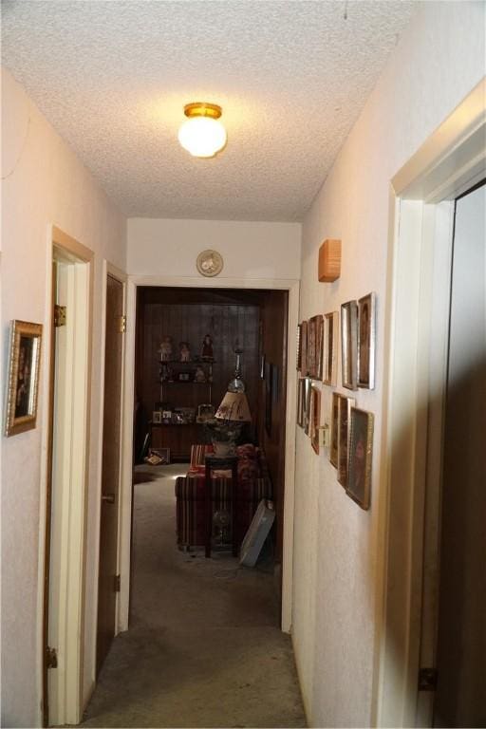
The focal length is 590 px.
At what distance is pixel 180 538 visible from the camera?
16.6 ft

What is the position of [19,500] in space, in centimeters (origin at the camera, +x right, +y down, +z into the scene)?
(-70, 43, 186)

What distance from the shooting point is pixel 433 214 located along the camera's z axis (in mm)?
1377

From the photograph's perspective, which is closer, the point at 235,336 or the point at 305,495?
the point at 305,495

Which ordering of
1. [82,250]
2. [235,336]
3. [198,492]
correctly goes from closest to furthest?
[82,250] < [198,492] < [235,336]

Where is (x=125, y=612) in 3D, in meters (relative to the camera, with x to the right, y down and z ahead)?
(-0.72, 1.52, 3.61)

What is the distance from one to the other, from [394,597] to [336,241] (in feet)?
4.19

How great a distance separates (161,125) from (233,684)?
2696 millimetres

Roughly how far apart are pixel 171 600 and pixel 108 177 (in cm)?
284

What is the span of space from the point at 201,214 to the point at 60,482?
170 centimetres

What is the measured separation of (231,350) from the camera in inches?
346

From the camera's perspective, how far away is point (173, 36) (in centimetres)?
147

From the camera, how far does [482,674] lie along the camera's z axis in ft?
5.08

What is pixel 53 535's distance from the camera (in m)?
2.62

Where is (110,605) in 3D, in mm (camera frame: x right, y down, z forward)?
(-766, 1392, 3408)

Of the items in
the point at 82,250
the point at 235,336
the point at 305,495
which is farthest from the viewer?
the point at 235,336

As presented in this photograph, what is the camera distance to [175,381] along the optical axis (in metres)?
8.73

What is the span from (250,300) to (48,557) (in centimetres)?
613

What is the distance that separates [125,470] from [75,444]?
3.24ft

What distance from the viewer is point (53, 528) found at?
2621mm

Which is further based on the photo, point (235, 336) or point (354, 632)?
point (235, 336)

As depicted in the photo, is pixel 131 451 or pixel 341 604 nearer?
pixel 341 604

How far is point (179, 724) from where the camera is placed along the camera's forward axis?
2.70 m
